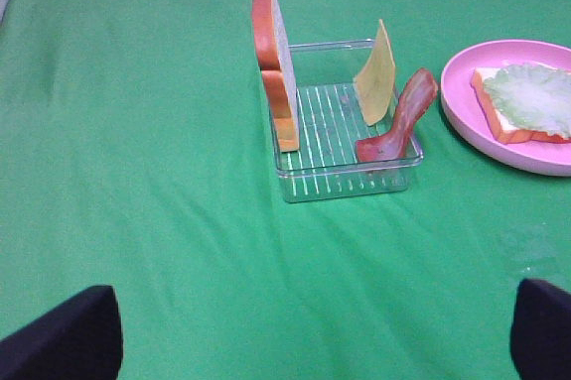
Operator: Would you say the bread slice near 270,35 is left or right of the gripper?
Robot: left
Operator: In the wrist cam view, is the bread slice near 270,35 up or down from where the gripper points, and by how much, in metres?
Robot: 0.046 up
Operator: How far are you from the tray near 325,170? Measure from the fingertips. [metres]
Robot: 0.321
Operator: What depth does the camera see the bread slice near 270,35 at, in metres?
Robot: 0.410
